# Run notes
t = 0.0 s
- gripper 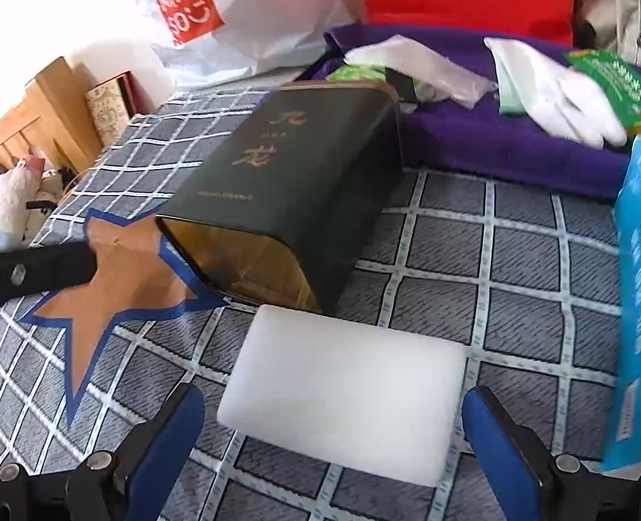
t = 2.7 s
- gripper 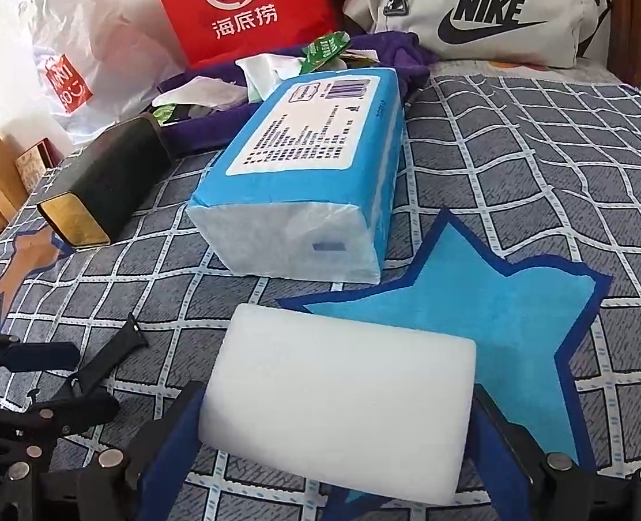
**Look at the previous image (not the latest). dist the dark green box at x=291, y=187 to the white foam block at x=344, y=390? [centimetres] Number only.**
7.5

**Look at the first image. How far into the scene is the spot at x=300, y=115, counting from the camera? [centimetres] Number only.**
16.8

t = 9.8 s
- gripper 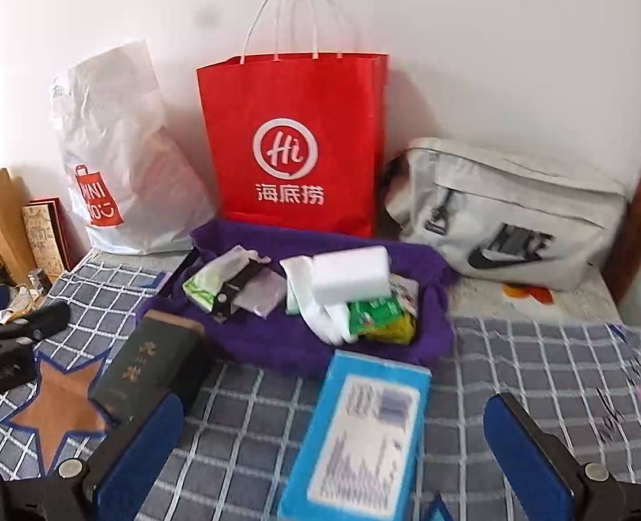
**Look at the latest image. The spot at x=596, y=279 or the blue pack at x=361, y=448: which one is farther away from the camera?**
spot at x=596, y=279

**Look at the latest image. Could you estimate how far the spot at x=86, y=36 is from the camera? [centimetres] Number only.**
47.4

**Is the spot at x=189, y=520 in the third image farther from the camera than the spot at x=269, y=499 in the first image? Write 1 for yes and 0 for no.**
1

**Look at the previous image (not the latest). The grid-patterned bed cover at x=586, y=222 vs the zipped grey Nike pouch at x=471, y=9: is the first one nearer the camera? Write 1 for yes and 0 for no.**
1

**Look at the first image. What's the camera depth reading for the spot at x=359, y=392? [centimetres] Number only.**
10.7

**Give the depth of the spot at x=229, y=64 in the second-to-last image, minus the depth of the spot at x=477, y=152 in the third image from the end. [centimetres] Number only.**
26.5

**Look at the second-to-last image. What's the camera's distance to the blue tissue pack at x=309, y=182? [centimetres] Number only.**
15.1

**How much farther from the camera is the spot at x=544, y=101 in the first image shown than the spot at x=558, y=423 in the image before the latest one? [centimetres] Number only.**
9.7

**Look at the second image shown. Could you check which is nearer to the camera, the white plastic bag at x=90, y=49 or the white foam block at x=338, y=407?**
white foam block

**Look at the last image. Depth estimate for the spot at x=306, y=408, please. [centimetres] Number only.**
32.7

